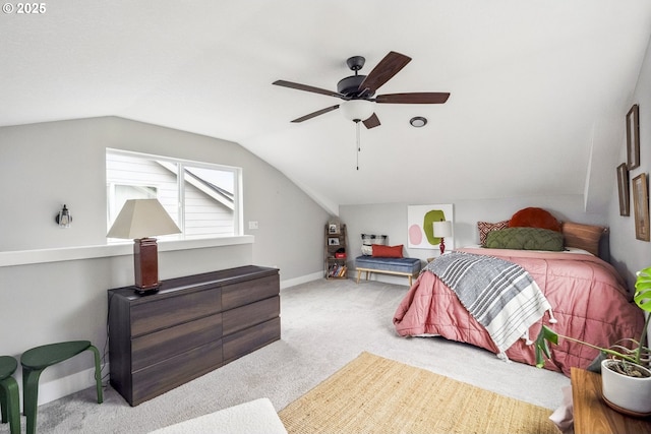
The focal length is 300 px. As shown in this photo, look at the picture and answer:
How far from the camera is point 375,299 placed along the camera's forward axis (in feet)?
14.5

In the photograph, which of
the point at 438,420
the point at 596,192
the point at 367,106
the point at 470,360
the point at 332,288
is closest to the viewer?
the point at 438,420

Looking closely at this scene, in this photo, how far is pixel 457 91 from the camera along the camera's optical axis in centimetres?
276

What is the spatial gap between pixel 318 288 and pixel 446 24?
413 centimetres

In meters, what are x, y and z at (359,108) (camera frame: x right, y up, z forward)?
(0.25, 0.79, 2.18)

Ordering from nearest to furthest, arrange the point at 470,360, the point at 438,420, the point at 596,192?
the point at 438,420
the point at 470,360
the point at 596,192

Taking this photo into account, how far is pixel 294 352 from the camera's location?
2.78m

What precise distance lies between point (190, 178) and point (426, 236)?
147 inches

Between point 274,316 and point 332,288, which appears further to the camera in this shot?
point 332,288

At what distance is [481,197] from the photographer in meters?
4.52

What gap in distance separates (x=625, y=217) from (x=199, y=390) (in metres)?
3.89

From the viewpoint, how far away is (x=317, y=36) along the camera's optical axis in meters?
1.96

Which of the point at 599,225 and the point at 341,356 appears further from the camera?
the point at 599,225

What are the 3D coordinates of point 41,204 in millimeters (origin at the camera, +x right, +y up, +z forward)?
(-2609, 112, 2768)

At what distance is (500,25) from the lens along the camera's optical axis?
6.19 feet

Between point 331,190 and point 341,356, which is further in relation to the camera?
point 331,190

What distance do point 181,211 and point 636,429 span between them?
13.8ft

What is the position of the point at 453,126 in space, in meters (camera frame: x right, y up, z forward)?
(1.38, 0.98, 3.25)

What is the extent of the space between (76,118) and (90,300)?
1.87 meters

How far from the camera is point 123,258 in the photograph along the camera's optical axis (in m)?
2.42

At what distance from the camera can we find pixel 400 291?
4820mm

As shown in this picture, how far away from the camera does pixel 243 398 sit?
2.10 meters

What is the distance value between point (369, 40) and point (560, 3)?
109cm
